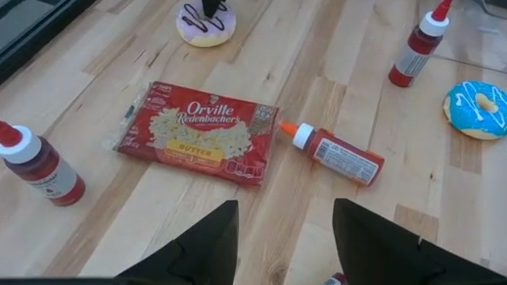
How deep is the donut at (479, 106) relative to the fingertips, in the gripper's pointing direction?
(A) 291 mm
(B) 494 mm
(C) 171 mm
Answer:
A
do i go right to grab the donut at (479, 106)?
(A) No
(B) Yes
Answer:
B
